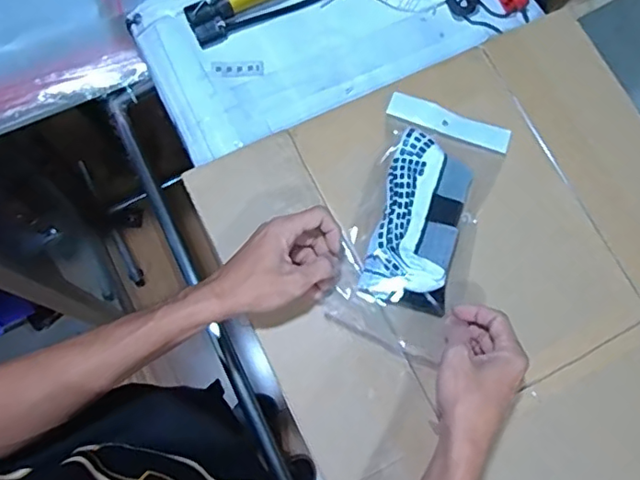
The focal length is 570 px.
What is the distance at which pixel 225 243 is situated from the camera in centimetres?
59.4

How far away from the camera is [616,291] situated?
1.980 feet

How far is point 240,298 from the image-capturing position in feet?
1.69

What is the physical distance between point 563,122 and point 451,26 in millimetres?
178

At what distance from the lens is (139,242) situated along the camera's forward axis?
4.919ft

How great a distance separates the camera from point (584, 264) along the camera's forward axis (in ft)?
2.01

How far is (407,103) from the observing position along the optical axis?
645mm

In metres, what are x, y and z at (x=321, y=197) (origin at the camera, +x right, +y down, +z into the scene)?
(0.001, -0.046, 0.612)

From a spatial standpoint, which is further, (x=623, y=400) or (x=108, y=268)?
(x=108, y=268)

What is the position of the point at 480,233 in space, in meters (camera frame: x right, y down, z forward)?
(0.174, -0.007, 0.619)

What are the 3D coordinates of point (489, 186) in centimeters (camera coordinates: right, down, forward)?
(18.8, -6.0, 63.1)

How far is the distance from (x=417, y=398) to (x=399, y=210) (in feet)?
0.63

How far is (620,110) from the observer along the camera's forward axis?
0.64 meters

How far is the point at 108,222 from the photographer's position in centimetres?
158.6

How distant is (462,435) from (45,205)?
3.899 ft

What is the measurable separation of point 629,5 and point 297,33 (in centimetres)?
131.4

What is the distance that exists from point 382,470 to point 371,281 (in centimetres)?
18.2

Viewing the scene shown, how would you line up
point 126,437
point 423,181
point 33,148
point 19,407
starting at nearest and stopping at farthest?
1. point 19,407
2. point 126,437
3. point 423,181
4. point 33,148

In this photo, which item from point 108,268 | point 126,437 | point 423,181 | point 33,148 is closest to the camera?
point 126,437

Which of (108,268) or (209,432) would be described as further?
(108,268)

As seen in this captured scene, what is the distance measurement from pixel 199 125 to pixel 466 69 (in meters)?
0.32

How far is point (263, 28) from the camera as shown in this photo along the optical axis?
677 mm

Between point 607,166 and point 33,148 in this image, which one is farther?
point 33,148
